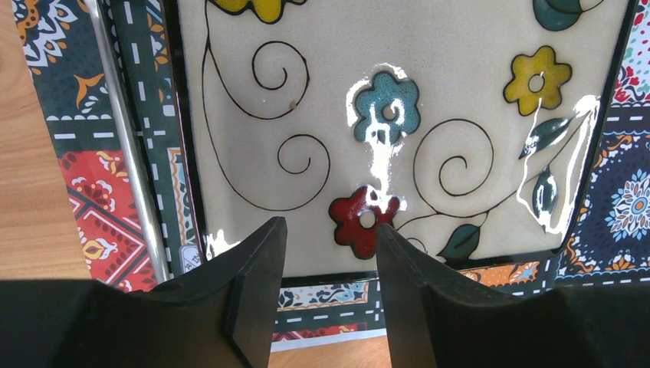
Projected onto the approach axis, the distance from the fingertips to the shiny silver utensil handle located at (142,197) comes to 1.5 centimetres.
I need to move sideways to line up with the shiny silver utensil handle located at (142,197), and the move is 9.0 centimetres to the left.
